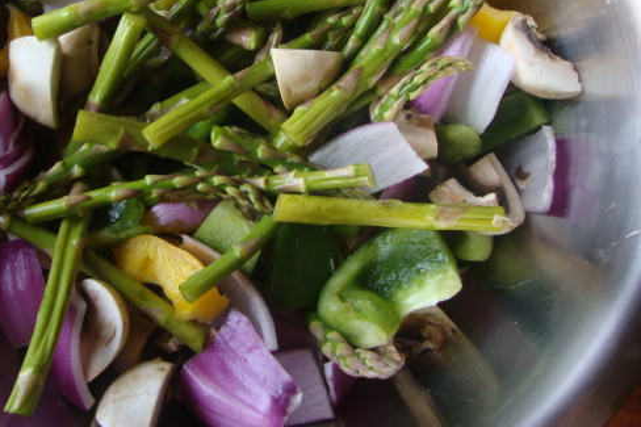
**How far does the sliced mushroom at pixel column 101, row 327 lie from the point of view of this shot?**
Roughly 14.6 inches

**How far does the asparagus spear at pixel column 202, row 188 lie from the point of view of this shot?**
Roughly 14.6 inches

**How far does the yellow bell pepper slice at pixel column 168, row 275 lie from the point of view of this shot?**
Roughly 14.8 inches

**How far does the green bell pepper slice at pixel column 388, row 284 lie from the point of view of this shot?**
Roughly 15.0 inches

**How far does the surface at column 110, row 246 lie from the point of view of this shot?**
Roughly 15.3 inches

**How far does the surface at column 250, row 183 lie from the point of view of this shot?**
Roughly 14.6 inches

